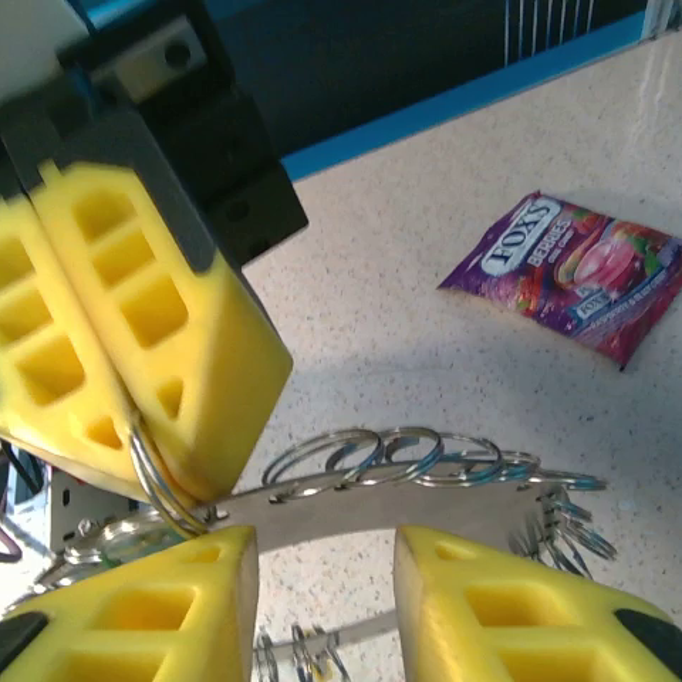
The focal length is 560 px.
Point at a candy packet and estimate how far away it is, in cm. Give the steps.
Pixel: (594, 276)
Edge pixels: (487, 230), (666, 308)
Size in the image = sqrt((666 - 487)^2 + (308 - 230)^2) = 195 px
Real size ≈ 16.2 cm
Distance = focal length * real size / size in the image = 560 * 16.2 / 195 = 46.5 cm
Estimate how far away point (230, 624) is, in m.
0.07
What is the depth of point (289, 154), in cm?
69.8
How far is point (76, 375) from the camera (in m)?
0.10
